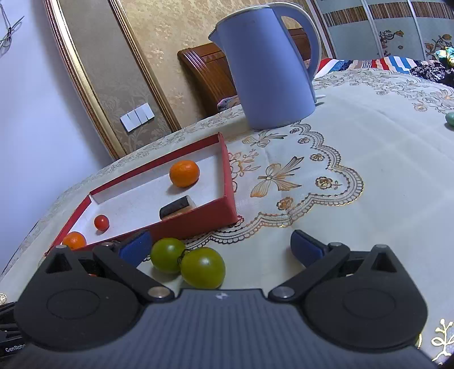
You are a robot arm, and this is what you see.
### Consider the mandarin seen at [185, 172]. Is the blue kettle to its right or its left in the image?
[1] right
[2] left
1

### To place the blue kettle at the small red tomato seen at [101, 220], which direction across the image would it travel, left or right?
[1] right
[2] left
2

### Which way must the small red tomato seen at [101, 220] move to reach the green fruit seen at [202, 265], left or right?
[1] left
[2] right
2

